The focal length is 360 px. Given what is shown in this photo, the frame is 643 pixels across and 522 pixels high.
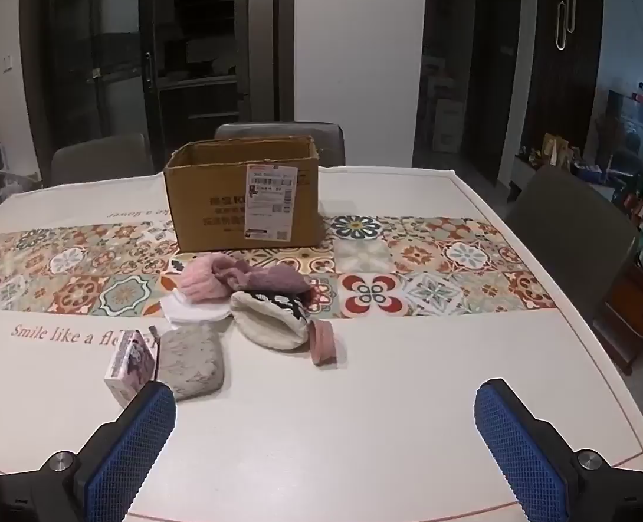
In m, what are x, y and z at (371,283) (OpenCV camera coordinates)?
(0.071, 0.032, 0.515)

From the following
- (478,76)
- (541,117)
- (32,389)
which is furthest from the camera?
(478,76)

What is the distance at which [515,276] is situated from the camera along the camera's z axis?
0.531 m

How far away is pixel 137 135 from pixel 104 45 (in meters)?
1.112

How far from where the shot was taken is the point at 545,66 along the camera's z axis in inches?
80.34

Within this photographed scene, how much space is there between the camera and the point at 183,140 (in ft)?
11.373

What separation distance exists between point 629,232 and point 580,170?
228.4cm

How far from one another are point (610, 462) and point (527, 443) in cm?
35.4

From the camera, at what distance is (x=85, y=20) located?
4.362 ft

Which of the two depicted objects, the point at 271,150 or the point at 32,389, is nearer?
the point at 32,389

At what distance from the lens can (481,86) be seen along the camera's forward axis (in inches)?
119.10

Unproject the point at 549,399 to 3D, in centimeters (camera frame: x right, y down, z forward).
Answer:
(25.9, 15.5, 33.2)

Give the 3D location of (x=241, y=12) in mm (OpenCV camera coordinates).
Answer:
(-412, -1287, 1529)

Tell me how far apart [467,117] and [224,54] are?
2631mm

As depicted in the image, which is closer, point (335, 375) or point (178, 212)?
point (335, 375)

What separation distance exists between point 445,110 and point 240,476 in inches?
152.71

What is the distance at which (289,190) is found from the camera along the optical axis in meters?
0.532

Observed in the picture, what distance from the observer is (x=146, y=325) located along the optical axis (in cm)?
43.0

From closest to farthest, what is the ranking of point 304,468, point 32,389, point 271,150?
point 304,468 < point 32,389 < point 271,150

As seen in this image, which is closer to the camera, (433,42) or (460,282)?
(460,282)

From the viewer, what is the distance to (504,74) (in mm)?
2540

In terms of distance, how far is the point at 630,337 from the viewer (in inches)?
48.23
